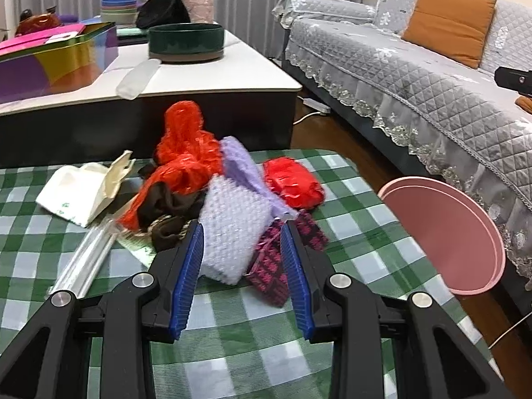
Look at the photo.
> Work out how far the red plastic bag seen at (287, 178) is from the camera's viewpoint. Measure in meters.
I'd estimate 0.297 m.
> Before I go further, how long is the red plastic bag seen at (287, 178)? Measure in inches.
Estimated 3.0 in.
